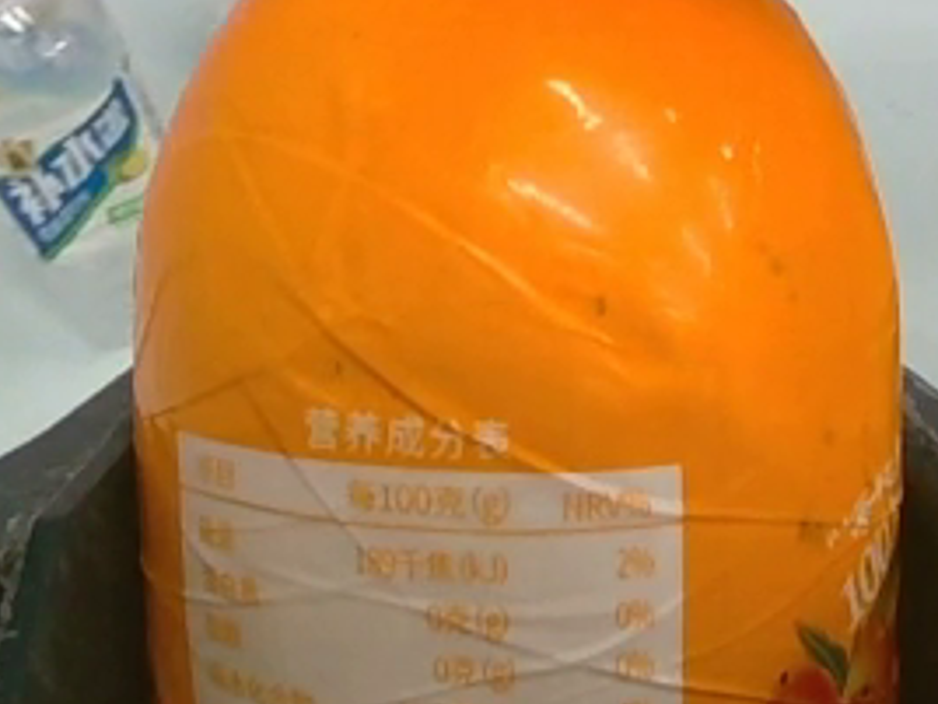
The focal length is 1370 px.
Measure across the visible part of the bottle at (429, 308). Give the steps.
Actual span ≈ 5.5 cm
Edge pixels: (141, 308), (894, 308)
Apparent span = 894 - 141 = 753 px
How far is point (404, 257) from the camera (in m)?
0.09
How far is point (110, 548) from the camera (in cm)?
10.0
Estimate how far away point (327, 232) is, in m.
0.09
